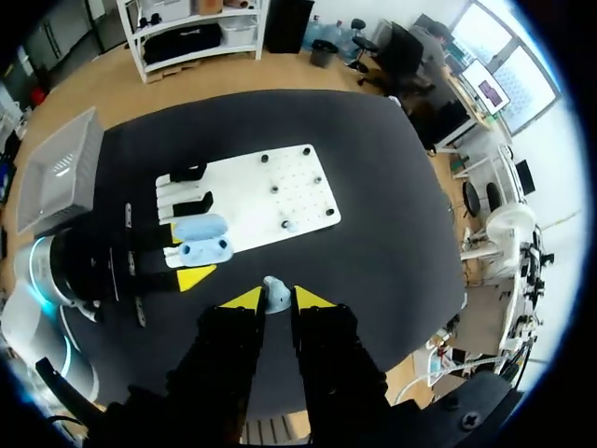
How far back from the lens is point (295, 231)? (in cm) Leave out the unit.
31.2

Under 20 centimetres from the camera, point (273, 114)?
No.

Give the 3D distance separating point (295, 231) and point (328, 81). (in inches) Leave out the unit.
71.8

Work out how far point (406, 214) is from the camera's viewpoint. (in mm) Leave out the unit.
371

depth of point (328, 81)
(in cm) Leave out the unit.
151.5

